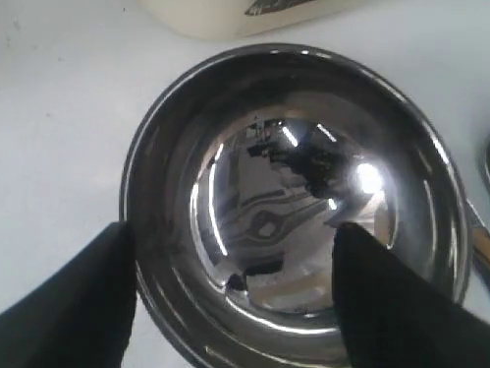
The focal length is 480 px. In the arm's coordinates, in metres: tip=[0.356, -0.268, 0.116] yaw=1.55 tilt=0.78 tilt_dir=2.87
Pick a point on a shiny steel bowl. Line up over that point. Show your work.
Shiny steel bowl: at (277, 144)
Going straight down, the gripper lands at: (201, 275)
Error right in the picture: about 0.026 m
Error up in the picture: about 0.047 m
Picture right, in the arm's axes = (cos(yaw), sin(yaw)) = (cos(1.55), sin(1.55)) = (0.021, 1.000)
Picture up, in the arm's axes = (-sin(yaw), cos(yaw)) = (-1.000, 0.021)
Move = error right * picture right + error up * picture up = 0.026 * (0.021, 1.000) + 0.047 * (-1.000, 0.021) = (-0.046, 0.027) m
Goal = tip + move = (0.356, -0.268) + (-0.046, 0.027) = (0.310, -0.241) m
Distance to move = sqrt((-0.046)^2 + 0.027^2) = 0.053 m
Already lined up (within 0.02 m)? 0.053 >= 0.02, so no
